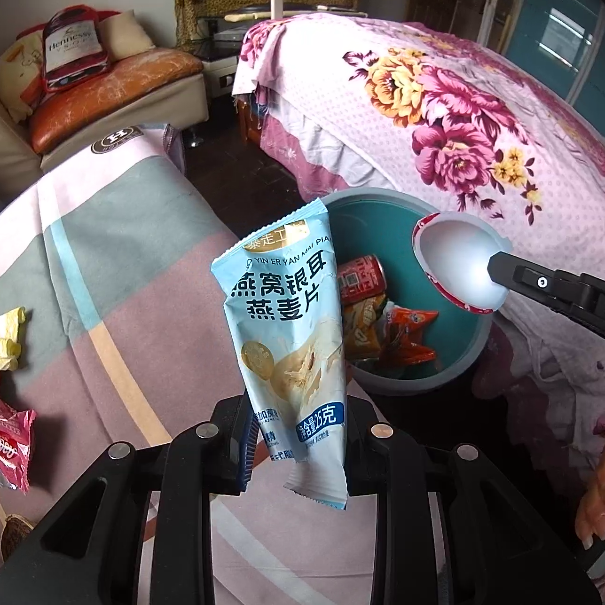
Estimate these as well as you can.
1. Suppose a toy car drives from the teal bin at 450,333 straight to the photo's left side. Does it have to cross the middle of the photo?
yes
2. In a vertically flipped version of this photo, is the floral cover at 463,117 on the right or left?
right
